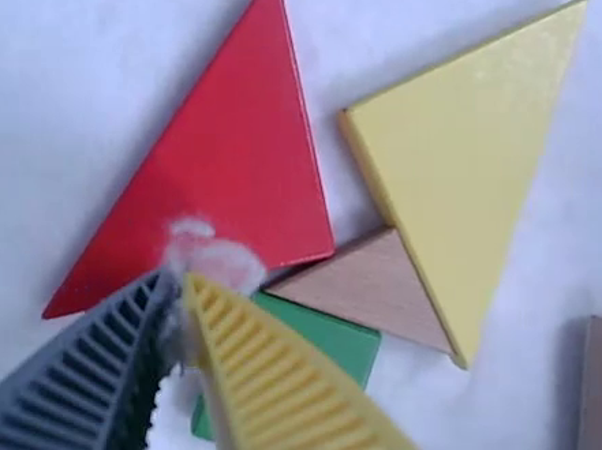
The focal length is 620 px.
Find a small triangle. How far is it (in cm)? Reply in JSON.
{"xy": [366, 287], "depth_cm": 14.2}
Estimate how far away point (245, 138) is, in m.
0.140
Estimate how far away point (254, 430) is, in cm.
8.7
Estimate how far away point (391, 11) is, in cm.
15.2
